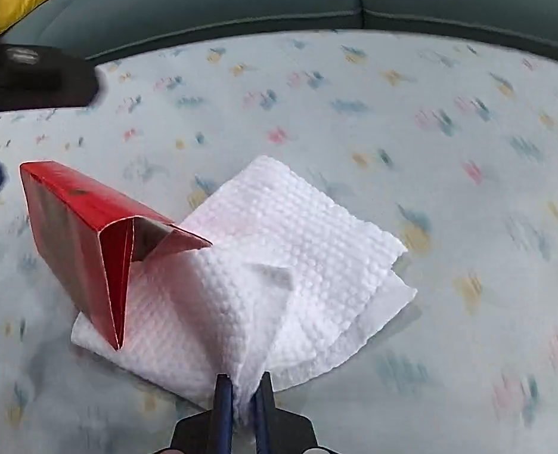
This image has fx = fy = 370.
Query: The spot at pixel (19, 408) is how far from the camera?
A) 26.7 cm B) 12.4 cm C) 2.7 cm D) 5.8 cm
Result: B
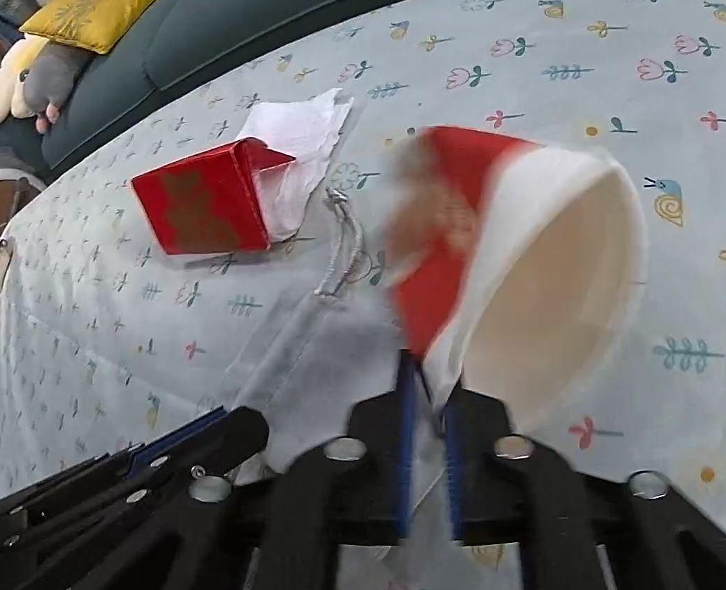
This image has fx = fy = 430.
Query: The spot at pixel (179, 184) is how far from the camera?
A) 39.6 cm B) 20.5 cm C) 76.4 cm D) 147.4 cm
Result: B
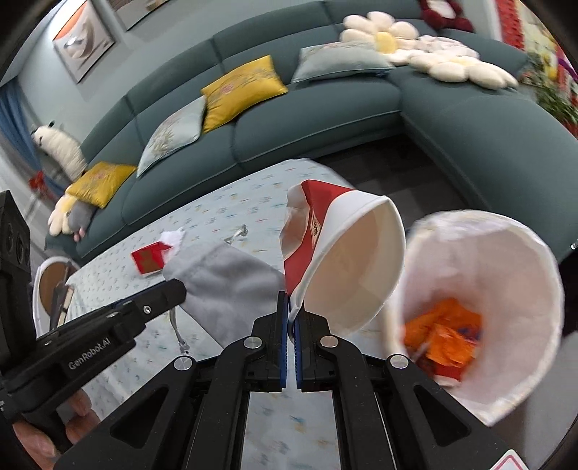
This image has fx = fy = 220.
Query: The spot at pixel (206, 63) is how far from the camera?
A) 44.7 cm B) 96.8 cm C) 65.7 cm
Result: B
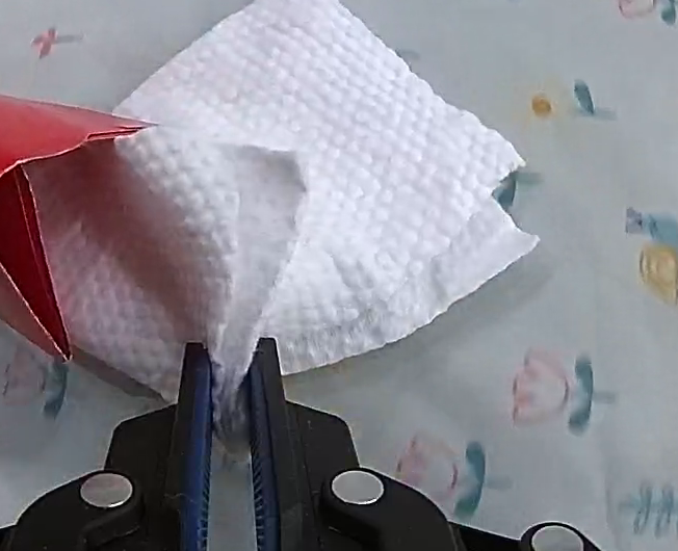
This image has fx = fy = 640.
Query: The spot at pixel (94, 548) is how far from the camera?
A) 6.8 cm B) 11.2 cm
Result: A
